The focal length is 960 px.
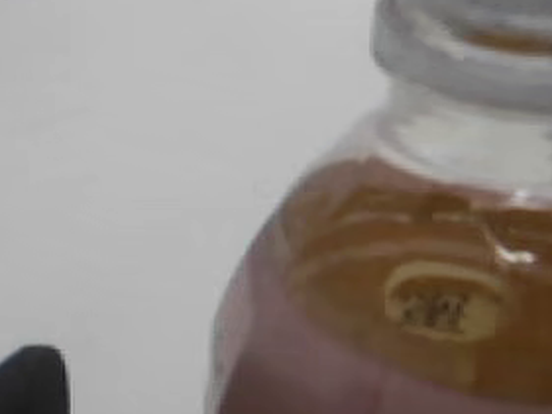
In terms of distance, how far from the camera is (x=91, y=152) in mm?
466

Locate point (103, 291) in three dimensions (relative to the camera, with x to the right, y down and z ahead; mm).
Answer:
(-64, 31, 374)

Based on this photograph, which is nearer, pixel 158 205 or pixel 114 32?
pixel 158 205

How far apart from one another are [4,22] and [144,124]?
158 mm

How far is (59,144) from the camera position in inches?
18.54

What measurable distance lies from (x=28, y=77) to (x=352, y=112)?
17.4cm

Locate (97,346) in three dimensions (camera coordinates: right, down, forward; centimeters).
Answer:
(-6.1, 4.8, 34.8)

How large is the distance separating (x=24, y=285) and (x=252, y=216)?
0.332ft

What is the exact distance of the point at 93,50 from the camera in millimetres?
571

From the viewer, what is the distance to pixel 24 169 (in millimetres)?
446

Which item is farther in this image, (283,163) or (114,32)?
(114,32)

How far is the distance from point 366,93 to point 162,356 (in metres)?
0.245

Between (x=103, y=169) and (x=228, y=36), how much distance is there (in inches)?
7.11

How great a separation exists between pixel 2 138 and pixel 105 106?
0.058 metres

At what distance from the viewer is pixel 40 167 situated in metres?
0.449

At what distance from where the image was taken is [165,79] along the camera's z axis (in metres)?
0.542

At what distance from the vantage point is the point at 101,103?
0.511 meters

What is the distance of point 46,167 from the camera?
0.450 m

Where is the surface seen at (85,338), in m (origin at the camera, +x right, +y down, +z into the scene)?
(-0.066, 0.045, 0.350)

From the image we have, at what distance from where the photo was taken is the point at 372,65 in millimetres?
576
